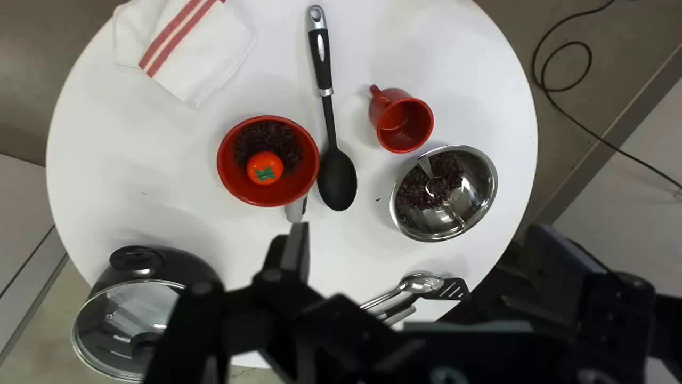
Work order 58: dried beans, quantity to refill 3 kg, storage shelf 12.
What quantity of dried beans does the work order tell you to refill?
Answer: The work order says to refill 3 kg of dried beans.
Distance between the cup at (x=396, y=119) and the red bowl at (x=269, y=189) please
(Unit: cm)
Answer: 24.5
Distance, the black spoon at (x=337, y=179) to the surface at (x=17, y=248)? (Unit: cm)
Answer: 112.4
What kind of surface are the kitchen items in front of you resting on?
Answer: They are resting on a round white table.
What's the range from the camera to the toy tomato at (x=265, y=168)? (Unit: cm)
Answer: 64.7
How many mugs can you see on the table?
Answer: One
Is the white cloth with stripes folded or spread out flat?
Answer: Folded
